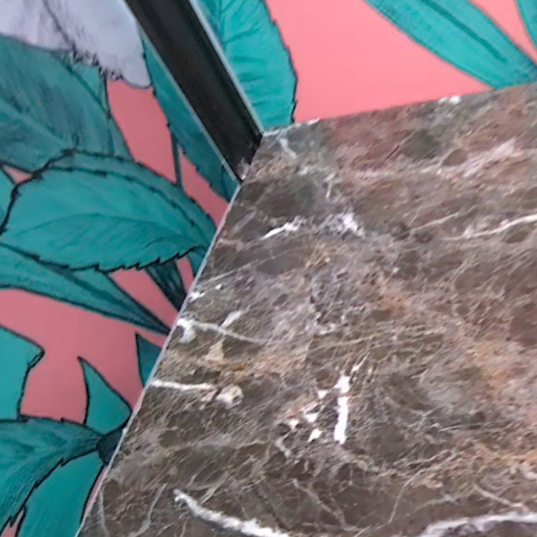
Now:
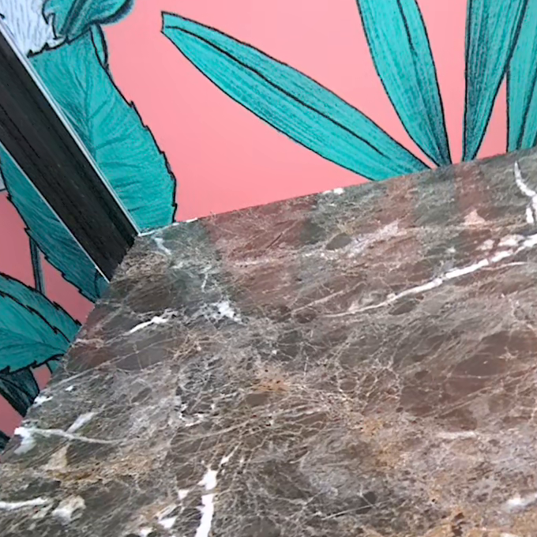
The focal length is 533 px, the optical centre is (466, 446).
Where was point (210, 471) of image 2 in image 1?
[343, 376]
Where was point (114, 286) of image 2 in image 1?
[246, 187]
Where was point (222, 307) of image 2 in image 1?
[346, 219]
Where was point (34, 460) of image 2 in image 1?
[196, 350]
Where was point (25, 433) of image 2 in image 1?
[186, 324]
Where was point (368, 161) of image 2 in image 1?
[485, 65]
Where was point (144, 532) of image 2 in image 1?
[292, 423]
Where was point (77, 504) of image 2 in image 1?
[236, 392]
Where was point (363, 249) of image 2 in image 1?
[479, 169]
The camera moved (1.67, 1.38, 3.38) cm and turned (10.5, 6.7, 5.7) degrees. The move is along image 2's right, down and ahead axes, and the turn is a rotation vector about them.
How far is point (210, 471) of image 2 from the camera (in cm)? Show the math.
In image 1: (343, 376)
Lens distortion: small
With the camera's turn undone = (343, 376) rotated by (-10.5, -6.7, -5.7) degrees = (274, 489)
Disparity in x = 274 - 210 = 64 px
Pixels from centre = 274 - 466 = -192 px
Depth = (focal length · move right - pixels from centre · move ahead) / disparity = (533 · 1.67 - (-192) · 3.38) / 64 = (890.11 - (-648.96)) / 64 = 1539.07 / 64 = 24.0 cm
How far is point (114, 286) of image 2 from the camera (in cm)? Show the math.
In image 1: (246, 187)
Lens distortion: small, but non-square pixels can throw off triangulation
Depth by eye ≈ 35.6 cm
